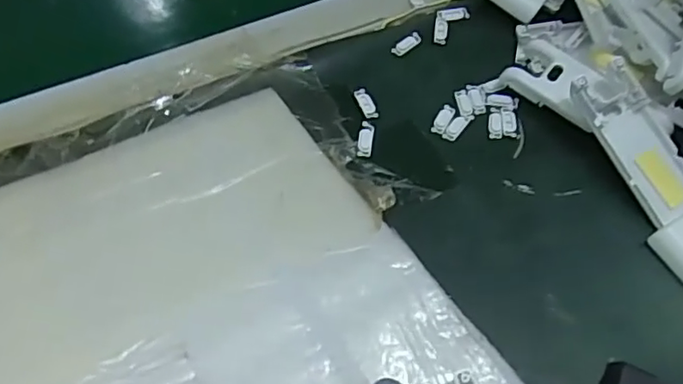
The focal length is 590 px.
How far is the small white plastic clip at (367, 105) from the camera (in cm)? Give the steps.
Opposite edges: (358, 89), (374, 118)
True size ≈ 2.1 cm
Apparent size = √((374 − 358)² + (118 − 89)²) = 33 px
Depth = focal length × true size ÷ apparent size = 590 × 2.1 ÷ 33 = 37.5 cm
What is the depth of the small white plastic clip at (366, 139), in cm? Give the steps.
Opposite edges: (368, 121), (363, 157)
True size ≈ 2.2 cm
Apparent size = √((368 − 363)² + (157 − 121)²) = 36 px
Depth = focal length × true size ÷ apparent size = 590 × 2.2 ÷ 36 = 36.1 cm
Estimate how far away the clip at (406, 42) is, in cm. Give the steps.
Opposite edges: (392, 53), (419, 35)
True size ≈ 2.2 cm
Apparent size = √((419 − 392)² + (53 − 35)²) = 32 px
Depth = focal length × true size ÷ apparent size = 590 × 2.2 ÷ 32 = 40.6 cm
